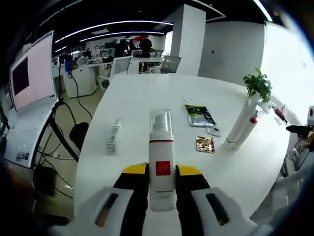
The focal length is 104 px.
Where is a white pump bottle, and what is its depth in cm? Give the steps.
Pixel: (162, 157)
Opposite edges: (148, 160), (174, 160)
Apparent size = 174 - 148 = 26 px
Actual size: about 2.7 cm
Depth = focal length * actual size / apparent size = 104 * 2.7 / 26 = 10.8 cm
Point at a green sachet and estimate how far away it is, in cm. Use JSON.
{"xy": [199, 115], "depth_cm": 42.5}
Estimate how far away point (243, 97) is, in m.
0.760
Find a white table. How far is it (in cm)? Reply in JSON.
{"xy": [147, 93], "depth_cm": 57.2}
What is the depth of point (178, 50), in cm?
230.4
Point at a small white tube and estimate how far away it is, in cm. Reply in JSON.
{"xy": [114, 135], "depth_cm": 27.3}
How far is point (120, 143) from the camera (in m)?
0.291
